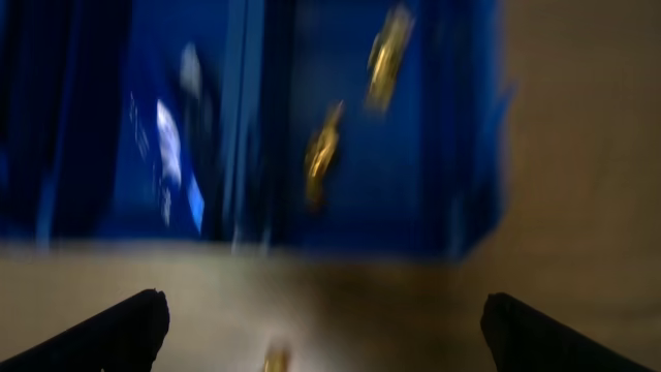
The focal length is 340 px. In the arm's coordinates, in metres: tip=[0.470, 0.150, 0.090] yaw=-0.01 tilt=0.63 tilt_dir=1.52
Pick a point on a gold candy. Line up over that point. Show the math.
Gold candy: at (390, 40)
Going straight down, the gripper lands at: (324, 264)
Gap right in the picture ≈ 0.039 m
Gap up in the picture ≈ 0.141 m
Picture right, in the arm's axes = (cos(yaw), sin(yaw)) = (cos(-0.01), sin(-0.01)) = (1.000, -0.010)
Picture up, in the arm's axes = (-sin(yaw), cos(yaw)) = (0.010, 1.000)
Move = gap right × picture right + gap up × picture up = 0.039 × (1.000, -0.010) + 0.141 × (0.010, 1.000) = (0.040, 0.141) m
Target = tip + move = (0.470, 0.150) + (0.040, 0.141) = (0.510, 0.291) m
Distance to move = √(0.040² + 0.141²) = 0.147 m
Already lined up (within 0.02 m)? 0.147 ≥ 0.02, so no
